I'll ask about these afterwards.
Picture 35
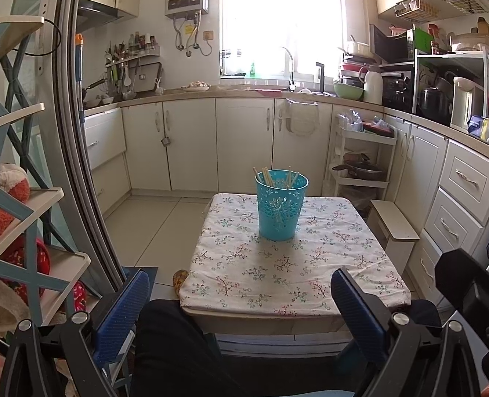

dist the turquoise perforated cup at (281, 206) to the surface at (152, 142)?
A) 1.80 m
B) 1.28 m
B) 1.28 m
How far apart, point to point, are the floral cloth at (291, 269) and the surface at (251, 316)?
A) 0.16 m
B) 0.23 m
A) 0.16 m
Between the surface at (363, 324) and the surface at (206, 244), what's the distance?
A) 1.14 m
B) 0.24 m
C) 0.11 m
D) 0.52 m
D) 0.52 m
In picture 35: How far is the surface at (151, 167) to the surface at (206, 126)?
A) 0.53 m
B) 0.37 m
A) 0.53 m
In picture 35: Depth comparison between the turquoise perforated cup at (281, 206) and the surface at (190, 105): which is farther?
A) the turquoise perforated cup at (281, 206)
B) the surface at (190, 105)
B) the surface at (190, 105)
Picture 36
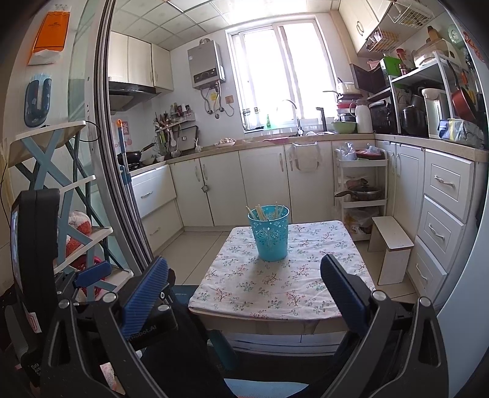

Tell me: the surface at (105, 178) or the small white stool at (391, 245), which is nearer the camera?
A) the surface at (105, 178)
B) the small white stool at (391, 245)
A) the surface at (105, 178)
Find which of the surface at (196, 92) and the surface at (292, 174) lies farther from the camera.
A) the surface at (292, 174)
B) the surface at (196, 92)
B) the surface at (196, 92)
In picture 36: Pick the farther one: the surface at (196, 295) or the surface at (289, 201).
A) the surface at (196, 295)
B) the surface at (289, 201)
B) the surface at (289, 201)
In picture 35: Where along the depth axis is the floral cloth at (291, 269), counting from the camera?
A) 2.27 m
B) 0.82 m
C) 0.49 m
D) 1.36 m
C) 0.49 m
